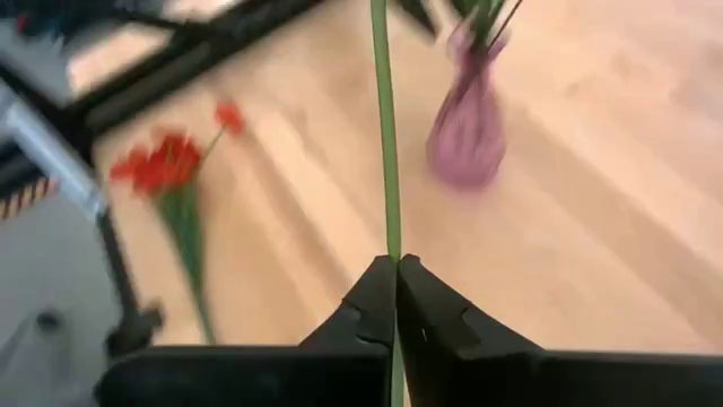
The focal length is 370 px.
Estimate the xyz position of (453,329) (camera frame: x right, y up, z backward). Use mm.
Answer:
(16, -22, -63)

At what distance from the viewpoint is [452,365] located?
2.33 inches

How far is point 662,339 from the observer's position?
0.26 metres

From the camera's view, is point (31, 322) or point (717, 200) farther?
point (31, 322)

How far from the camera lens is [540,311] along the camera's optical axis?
28.3 centimetres

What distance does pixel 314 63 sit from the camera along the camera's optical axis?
1.481 feet

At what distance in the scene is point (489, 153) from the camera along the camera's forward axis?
0.30m

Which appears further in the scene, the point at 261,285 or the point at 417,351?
the point at 261,285

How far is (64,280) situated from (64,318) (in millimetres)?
148

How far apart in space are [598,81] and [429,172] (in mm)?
196

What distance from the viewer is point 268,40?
487 millimetres

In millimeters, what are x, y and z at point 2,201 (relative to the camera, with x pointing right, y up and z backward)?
(-443, 4, -445)

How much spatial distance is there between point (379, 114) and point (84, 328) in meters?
1.38

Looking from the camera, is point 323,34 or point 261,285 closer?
point 261,285

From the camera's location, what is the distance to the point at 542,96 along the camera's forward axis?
0.37 m

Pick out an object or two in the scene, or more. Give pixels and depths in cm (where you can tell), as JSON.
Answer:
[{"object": "green stem", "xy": [384, 135]}, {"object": "pink vase", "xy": [468, 128], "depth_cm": 28.1}]

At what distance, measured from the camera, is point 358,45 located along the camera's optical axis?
0.45m
